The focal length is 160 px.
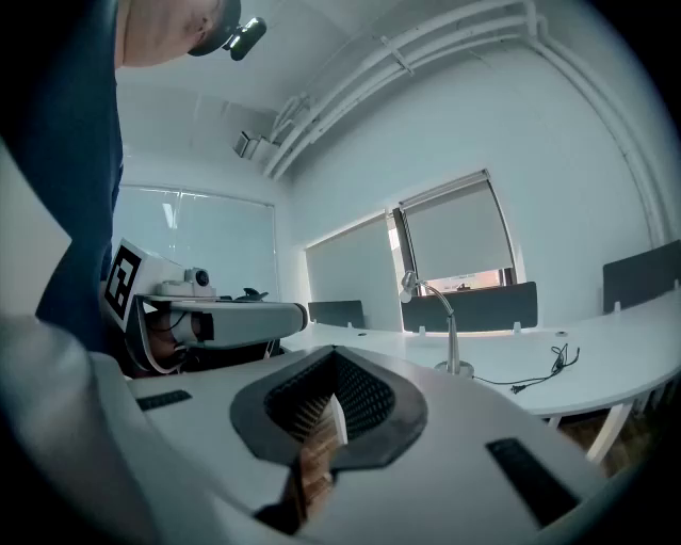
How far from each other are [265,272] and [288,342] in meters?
1.006

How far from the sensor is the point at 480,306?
698 millimetres

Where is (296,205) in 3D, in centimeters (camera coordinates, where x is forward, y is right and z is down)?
(210.2, -60.9, -93.6)

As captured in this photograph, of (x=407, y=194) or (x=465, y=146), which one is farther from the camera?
(x=407, y=194)

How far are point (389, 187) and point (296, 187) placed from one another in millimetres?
1504

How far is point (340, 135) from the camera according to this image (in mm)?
1509

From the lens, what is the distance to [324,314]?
163.7 cm

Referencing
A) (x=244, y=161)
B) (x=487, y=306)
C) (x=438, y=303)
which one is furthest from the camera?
(x=244, y=161)

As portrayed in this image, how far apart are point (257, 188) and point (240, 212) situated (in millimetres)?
439

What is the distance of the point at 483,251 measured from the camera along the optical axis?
2.818 feet

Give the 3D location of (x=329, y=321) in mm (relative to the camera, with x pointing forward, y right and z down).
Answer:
(1585, -107, 495)

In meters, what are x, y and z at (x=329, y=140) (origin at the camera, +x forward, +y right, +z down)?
(1.628, -0.129, -1.610)

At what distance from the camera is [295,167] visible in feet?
7.099

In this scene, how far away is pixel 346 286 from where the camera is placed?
164.6cm

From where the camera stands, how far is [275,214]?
6.584 ft

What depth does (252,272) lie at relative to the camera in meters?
1.743

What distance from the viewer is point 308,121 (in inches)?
48.66

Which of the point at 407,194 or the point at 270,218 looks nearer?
the point at 407,194

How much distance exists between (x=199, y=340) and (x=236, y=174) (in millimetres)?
2403

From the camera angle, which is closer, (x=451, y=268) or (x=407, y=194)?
(x=451, y=268)

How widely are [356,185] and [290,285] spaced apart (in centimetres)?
142.0

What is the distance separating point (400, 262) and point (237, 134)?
9.135 ft

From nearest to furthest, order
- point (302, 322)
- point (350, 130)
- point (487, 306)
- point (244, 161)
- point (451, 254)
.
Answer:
point (302, 322)
point (487, 306)
point (451, 254)
point (350, 130)
point (244, 161)
